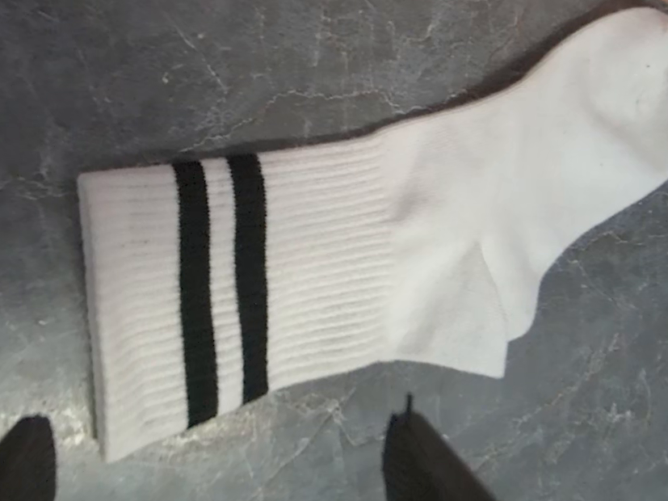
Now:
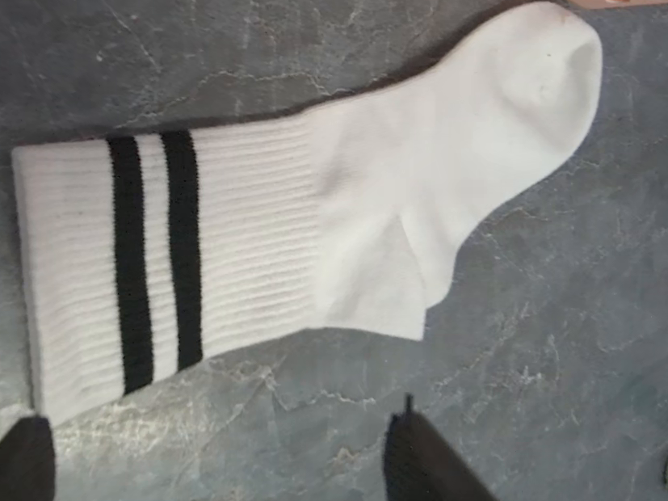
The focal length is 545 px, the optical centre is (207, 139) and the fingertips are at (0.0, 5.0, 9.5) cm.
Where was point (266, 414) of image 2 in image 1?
[333, 449]
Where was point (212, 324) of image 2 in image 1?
[278, 356]
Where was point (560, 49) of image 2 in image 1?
[661, 59]
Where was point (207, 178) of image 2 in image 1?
[275, 203]
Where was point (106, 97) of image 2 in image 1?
[171, 120]
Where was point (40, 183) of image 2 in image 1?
[106, 210]
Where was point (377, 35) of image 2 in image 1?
[456, 48]
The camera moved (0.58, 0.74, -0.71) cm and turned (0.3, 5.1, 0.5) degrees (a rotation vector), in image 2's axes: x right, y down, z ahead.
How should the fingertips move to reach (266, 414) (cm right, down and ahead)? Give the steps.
Match in image 1: (333, 449)
Lens distortion: small
Without the rotation = (333, 449) rotated by (-0.3, -5.1, -0.5) degrees = (286, 447)
Parallax in y = 447 - 414 = 33 px
Pixels from centre = 447 - 139 = 308 px
Depth = (focal length × move down - pixels from centre × move ahead) / parallax = (545 × 0.74 - 308 × (-0.71)) / 33 = (403.3 - (-218.68)) / 33 = 621.98 / 33 = 18.8 cm
Right of the camera ≈ 2.0 cm
Down from the camera ≈ 8.9 cm
From the fingertips = (right, down, depth) - fingertips = (2.0, 8.9, 18.8) - (0.0, 5.0, 9.5) = (2.0, 3.9, 9.3) cm
If I closed now, would that point be between the fingertips? no
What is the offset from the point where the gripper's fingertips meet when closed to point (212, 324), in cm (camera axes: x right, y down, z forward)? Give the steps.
Match in image 1: (278, 356)
Lens distortion: small
Without the rotation = (278, 356) rotated by (-0.3, -5.1, -0.5) degrees = (231, 357)
Parallax in y = 357 - 324 = 33 px
Pixels from centre = 357 - 139 = 218 px
Depth = (focal length × move down - pixels from centre × move ahead) / parallax = (545 × 0.74 - 218 × (-0.71)) / 33 = (403.3 - (-154.78)) / 33 = 558.08 / 33 = 16.9 cm
Right of the camera ≈ 0.1 cm
Down from the camera ≈ 5.4 cm
From the fingertips = (right, down, depth) - fingertips = (0.1, 5.4, 16.9) - (0.0, 5.0, 9.5) = (0.1, 0.4, 7.4) cm
If I closed now, would that point be between the fingertips? no
